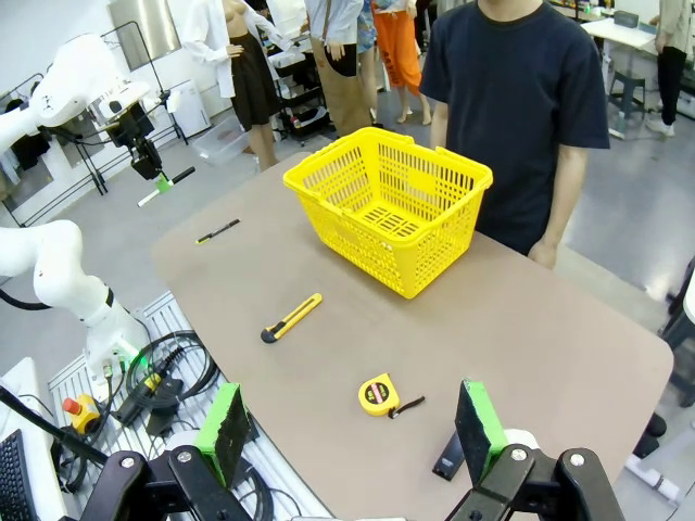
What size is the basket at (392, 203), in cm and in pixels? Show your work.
True size ≈ 37.0 cm
Opposite edges: (322, 150), (468, 247)
Size in pixels = √((468 - 322)² + (247 - 150)²) = 175 px
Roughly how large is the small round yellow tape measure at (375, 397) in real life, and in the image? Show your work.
True size ≈ 5.8 cm
Opposite edges: (361, 405), (394, 389)
Size in pixels = √((394 - 361)² + (405 - 389)²) = 37 px
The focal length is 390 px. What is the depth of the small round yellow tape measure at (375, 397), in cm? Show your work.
Depth = focal length · true size / size in pixels = 390 · 5.8 / 37 = 61.1 cm
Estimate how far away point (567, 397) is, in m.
0.544
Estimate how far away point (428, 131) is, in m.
3.036
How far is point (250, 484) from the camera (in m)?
0.675
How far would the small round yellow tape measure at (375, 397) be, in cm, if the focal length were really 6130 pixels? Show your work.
Depth = focal length · true size / size in pixels = 6130 · 5.8 / 37 = 960.9 cm
